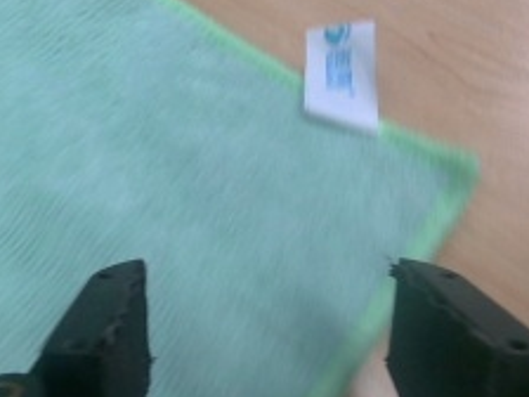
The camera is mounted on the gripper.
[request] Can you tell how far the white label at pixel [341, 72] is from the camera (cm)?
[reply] Maybe 16.5 centimetres.
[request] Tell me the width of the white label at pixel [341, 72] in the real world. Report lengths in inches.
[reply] It measures about 0.9 inches.
